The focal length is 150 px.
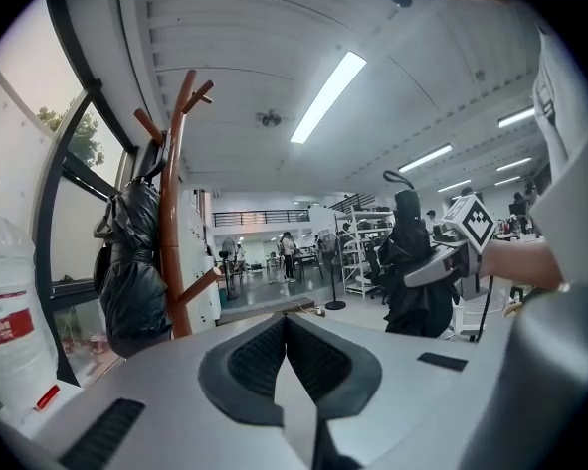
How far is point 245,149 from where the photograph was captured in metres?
2.126

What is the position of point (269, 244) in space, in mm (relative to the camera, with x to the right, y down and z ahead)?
(-742, 297, 4419)

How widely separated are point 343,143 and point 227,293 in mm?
3790

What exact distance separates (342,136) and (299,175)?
1307 mm

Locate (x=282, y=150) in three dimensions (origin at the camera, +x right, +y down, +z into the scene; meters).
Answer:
(-0.186, -1.418, 2.325)

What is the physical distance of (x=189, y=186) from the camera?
7.757 ft

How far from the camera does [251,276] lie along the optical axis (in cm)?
409.3

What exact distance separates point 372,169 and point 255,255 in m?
3.870

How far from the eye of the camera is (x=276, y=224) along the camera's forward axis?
4.282 metres

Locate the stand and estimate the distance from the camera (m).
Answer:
[172, 205], 0.207 m

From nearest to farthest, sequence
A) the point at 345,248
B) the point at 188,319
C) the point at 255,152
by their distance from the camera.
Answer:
1. the point at 188,319
2. the point at 255,152
3. the point at 345,248

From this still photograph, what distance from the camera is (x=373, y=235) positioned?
3.609 metres

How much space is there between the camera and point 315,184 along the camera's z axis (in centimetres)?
346.2

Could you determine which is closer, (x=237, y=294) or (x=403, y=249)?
(x=403, y=249)

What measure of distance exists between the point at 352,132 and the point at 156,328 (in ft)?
9.163

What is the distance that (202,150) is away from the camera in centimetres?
189.1

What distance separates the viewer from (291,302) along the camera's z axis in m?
2.789
